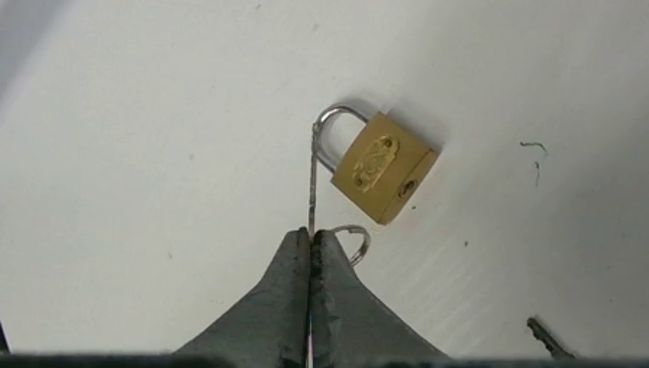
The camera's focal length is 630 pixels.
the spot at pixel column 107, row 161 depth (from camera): 37.6 cm.
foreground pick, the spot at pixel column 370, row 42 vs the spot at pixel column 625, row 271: The spot at pixel column 625, row 271.
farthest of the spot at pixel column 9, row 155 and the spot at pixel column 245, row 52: The spot at pixel column 9, row 155.
